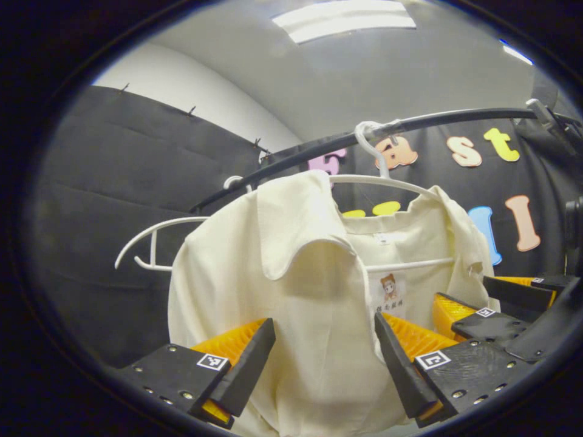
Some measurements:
> Which is closer to where the photo was taken from, the cream shirt at (x=298, y=272) or the black rail at (x=450, y=118)?
cream shirt
> Tell me how far into the scene the spot at pixel (x=229, y=182) sits, measured from the camera. Use metres.
0.359
> What margin of depth does the spot at pixel (x=234, y=235) have over the spot at pixel (x=217, y=288) (metres)?
0.025
> please estimate depth for the spot at pixel (x=228, y=263)
Use metres.
0.136
> Distance from camera to the spot at pixel (x=355, y=99) minus distance to the spot at pixel (x=424, y=183): what is it (metres)?
1.059
